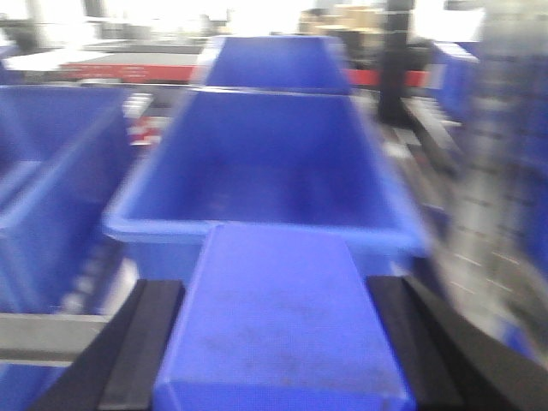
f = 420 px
Weighing pixel (130, 187) against pixel (230, 206) for camera distance, the nearer is pixel (130, 187).
The estimated depth of pixel (77, 342) from the camera is 0.554 metres.
Going straight from pixel (418, 243) to pixel (150, 330) covers 0.405 metres.
The range from the camera to pixel (150, 330) is 0.086 metres.
The distance from the camera to pixel (241, 185) is 0.867 metres.
From the look of it, pixel (418, 243) is 0.449 metres from the camera.
